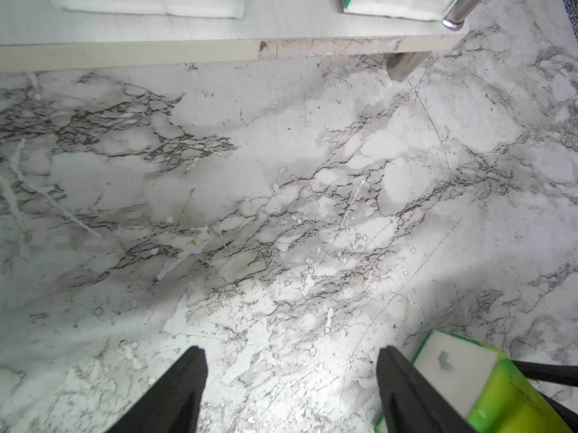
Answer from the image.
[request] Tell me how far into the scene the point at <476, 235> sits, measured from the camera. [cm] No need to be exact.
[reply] 25 centimeters.
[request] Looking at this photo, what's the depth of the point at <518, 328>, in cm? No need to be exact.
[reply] I'd say 25 centimeters.
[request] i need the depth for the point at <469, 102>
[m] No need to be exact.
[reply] That's 0.28 meters.
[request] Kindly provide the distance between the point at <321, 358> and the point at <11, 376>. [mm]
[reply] Approximately 191 millimeters.
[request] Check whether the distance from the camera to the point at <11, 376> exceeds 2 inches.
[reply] yes
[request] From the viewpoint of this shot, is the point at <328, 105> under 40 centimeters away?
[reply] yes
